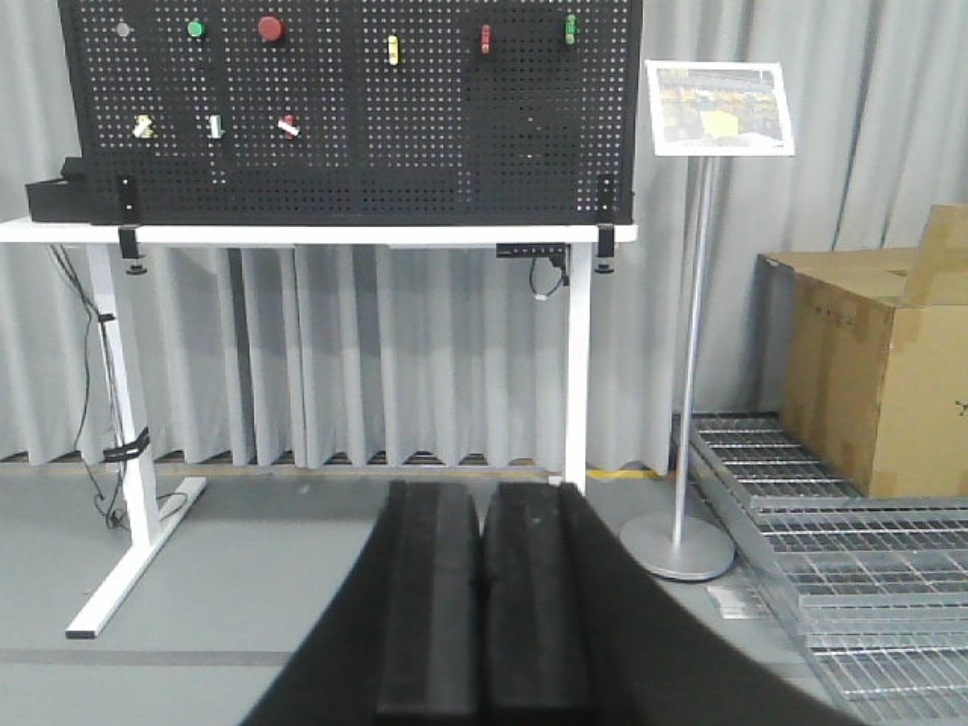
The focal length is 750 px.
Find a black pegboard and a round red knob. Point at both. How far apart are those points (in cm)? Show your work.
Black pegboard: pixel (350, 106), depth: about 132.7 cm
Round red knob: pixel (269, 27), depth: about 126.3 cm
Difference in the image plane: about 16.5 cm
Depth difference = 132.7 - 126.3 = 6.4 cm
Straight-line distance = sqrt(difference in the image plane^2 + depth difference^2) = sqrt(16.5^2 + 6.4^2) = 17.7 cm
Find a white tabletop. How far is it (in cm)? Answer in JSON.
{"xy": [304, 233], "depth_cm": 137.1}
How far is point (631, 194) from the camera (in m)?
1.383
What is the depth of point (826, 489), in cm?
179.1
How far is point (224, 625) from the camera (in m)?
1.586
